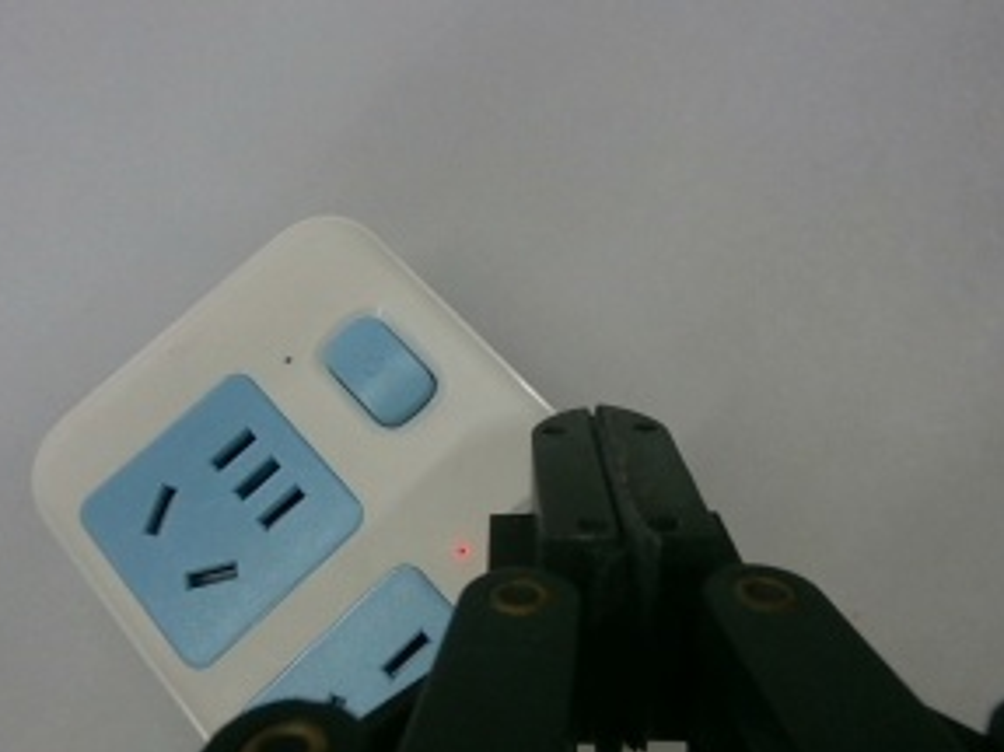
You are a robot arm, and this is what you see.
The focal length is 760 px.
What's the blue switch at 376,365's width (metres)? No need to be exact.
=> 0.01 metres
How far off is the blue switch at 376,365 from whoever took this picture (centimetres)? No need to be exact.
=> 12 centimetres
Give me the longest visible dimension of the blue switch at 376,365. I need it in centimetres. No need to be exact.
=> 2 centimetres
